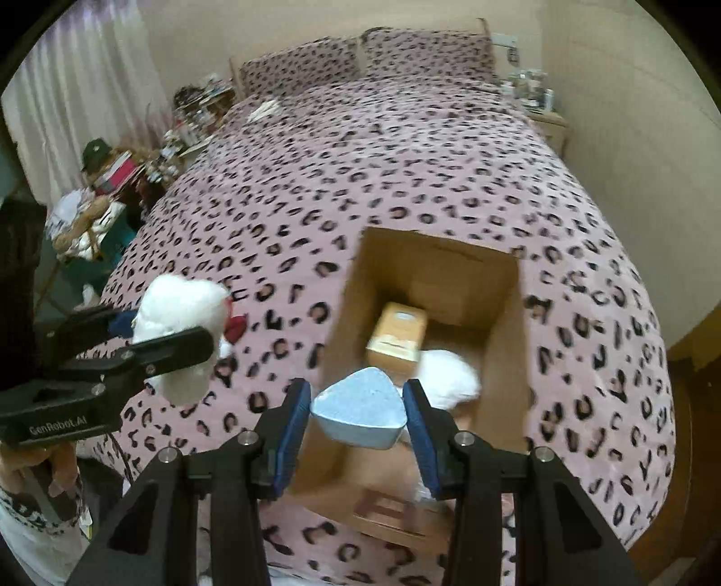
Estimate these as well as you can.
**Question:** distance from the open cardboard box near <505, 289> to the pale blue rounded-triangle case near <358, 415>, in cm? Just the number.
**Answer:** 19.3

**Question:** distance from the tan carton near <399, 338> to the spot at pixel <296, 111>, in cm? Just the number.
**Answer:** 122.2

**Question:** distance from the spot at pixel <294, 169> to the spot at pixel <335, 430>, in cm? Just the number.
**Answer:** 70.0

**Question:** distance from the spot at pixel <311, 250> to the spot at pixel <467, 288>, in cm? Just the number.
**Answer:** 29.4

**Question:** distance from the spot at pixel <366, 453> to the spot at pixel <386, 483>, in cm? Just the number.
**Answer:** 4.5

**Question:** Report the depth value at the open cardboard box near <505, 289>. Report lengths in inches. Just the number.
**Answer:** 9.0

